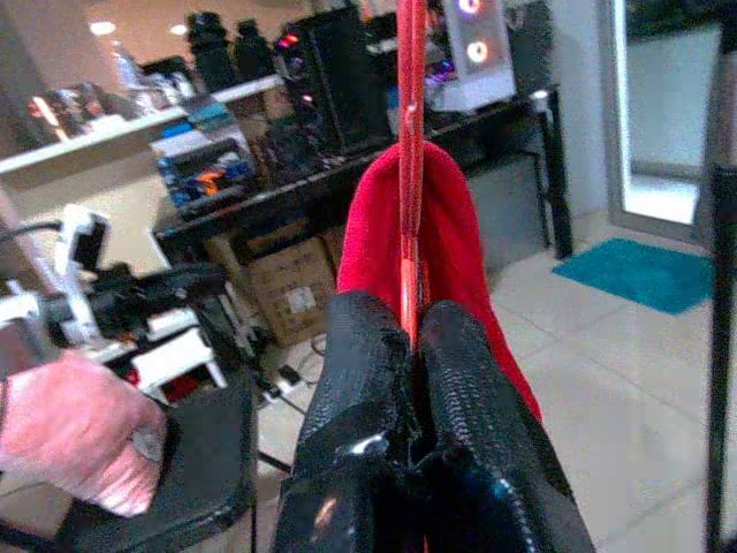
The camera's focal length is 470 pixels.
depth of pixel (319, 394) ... 64 mm
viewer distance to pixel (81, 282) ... 408 mm
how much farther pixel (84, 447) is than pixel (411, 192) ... 679 mm
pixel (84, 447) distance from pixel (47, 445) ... 54 mm
